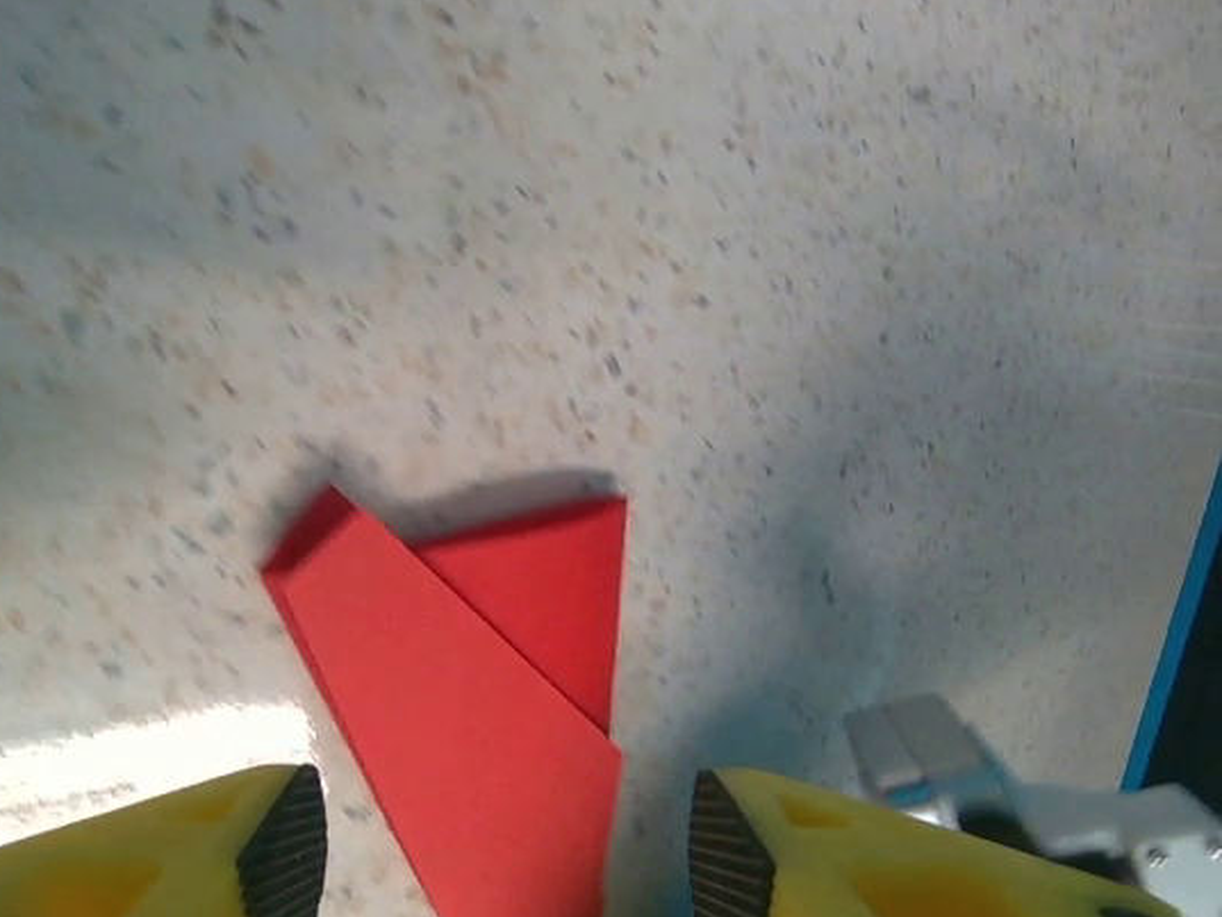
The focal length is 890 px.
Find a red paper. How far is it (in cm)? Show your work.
Position in the image: (490, 774)
Edge pixels: (374, 791), (558, 692)
Size in the image = √((558 − 374)² + (791 − 692)²) = 209 px
Real size ≈ 4.3 cm
Depth = focal length × real size / size in the image = 890 × 4.3 / 209 = 18.3 cm
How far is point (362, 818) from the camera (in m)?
0.17
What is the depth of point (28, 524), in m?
0.12
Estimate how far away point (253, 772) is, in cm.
8.5
